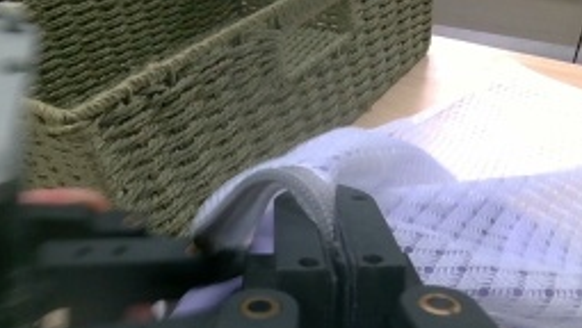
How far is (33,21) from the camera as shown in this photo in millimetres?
443

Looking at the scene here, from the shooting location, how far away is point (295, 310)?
6.9 cm

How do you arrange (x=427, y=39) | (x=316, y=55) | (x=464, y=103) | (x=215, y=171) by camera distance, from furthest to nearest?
(x=427, y=39)
(x=464, y=103)
(x=316, y=55)
(x=215, y=171)

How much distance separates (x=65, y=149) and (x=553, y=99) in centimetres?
36.6

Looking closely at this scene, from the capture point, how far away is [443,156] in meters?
0.359

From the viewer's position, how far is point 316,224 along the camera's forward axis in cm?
9.6

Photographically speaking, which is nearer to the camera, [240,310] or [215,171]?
[240,310]

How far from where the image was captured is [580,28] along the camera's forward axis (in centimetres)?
132.3

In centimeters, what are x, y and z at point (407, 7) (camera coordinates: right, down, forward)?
(10.1, -13.5, 44.4)

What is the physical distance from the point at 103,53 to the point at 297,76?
0.844 feet

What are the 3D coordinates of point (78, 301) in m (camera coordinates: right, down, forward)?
(-0.056, 0.036, 0.126)

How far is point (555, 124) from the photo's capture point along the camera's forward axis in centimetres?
38.1

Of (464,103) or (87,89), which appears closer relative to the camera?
(464,103)

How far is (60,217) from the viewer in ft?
0.449

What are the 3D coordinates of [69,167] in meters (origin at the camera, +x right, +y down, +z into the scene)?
(-0.113, 0.002, 0.251)

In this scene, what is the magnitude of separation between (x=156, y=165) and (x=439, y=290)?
0.700ft

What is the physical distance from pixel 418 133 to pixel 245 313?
1.087ft

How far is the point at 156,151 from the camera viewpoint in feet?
0.861

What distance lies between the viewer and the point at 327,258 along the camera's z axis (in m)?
0.085

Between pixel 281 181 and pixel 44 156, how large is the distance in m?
0.204

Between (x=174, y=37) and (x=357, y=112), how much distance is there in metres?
0.265

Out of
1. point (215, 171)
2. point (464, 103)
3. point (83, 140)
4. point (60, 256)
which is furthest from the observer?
point (464, 103)

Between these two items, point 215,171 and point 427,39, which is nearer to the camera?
point 215,171
